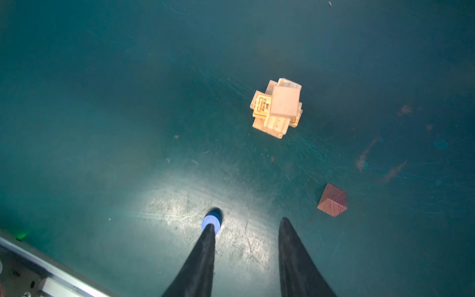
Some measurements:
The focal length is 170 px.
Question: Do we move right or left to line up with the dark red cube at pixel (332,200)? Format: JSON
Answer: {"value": "right"}

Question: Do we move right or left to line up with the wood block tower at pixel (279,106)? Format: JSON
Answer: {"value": "right"}

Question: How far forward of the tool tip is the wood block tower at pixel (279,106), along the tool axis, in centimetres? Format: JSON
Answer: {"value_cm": 11.5}

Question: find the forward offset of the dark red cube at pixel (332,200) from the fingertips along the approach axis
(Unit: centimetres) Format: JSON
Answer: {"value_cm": 11.2}

